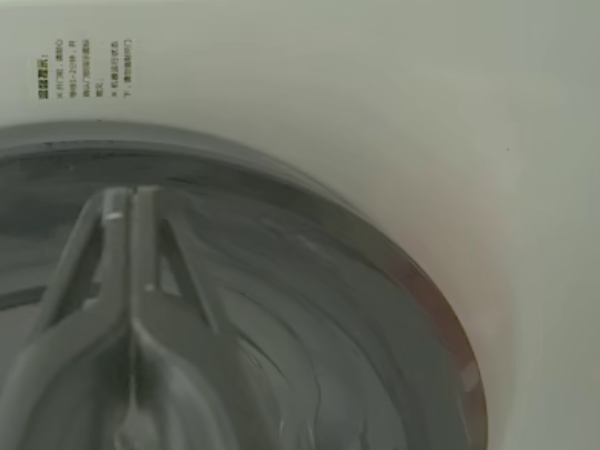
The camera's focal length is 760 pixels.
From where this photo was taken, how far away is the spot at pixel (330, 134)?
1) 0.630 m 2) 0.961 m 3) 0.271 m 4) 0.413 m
4) 0.413 m
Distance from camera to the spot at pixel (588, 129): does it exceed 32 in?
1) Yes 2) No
2) No
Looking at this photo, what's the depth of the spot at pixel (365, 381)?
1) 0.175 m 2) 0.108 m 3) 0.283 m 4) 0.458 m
4) 0.458 m
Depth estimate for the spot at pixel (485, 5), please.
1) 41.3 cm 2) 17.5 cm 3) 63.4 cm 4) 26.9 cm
1) 41.3 cm
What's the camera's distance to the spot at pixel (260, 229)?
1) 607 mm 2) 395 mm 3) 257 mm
2) 395 mm
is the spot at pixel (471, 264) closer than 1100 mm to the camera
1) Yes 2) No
1) Yes
